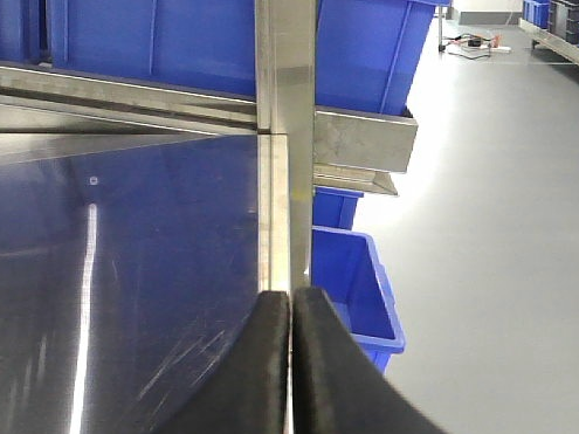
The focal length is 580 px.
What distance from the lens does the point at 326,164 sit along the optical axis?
0.73m

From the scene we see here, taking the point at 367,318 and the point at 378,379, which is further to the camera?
the point at 367,318

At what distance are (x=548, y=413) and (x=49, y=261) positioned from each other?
1244 mm

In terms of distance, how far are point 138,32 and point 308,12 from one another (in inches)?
8.72

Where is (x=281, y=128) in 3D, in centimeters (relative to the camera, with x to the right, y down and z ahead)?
(-1.0, -10.0, 64.6)

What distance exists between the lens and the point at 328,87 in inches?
28.29

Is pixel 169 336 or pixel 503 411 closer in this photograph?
pixel 169 336

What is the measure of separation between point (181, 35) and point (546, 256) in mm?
1580

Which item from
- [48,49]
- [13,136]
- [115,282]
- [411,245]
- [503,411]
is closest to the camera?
[115,282]

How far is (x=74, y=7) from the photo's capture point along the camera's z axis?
66.7 centimetres

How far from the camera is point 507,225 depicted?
2.06 m

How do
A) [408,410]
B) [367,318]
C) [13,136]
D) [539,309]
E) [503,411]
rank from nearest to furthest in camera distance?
[408,410]
[13,136]
[367,318]
[503,411]
[539,309]

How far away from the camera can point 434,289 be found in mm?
1727

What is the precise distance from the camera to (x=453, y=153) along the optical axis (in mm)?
2630

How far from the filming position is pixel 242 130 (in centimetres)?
66.2

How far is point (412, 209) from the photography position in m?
2.16

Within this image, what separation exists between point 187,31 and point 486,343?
3.896ft

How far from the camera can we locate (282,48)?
60.2cm

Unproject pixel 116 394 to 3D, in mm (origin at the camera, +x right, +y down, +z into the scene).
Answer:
(-88, 90, 300)

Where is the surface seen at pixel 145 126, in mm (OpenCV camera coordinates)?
(-164, -102, 654)

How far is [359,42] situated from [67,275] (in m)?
0.46

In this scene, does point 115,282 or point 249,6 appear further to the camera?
point 249,6

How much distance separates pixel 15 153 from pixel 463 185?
2.02 meters
